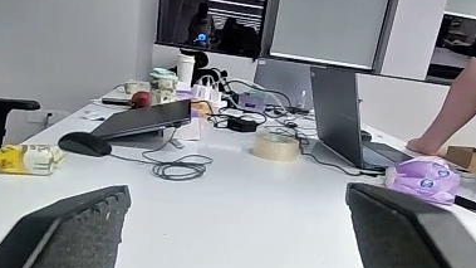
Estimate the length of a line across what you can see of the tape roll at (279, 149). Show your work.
Physical size: about 11.4 cm
Edges: (253, 143), (299, 151)
Size in the image = sqrt((299 - 253)^2 + (151 - 143)^2) = 47 px
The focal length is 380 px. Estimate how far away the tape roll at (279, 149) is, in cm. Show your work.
Distance = focal length * physical size / size in the image = 380 * 11.4 / 47 = 92.2 cm
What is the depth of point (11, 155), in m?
0.584
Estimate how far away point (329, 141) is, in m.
1.112
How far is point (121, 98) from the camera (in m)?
1.365
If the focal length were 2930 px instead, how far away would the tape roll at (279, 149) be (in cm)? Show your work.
Distance = focal length * physical size / size in the image = 2930 * 11.4 / 47 = 710.7 cm
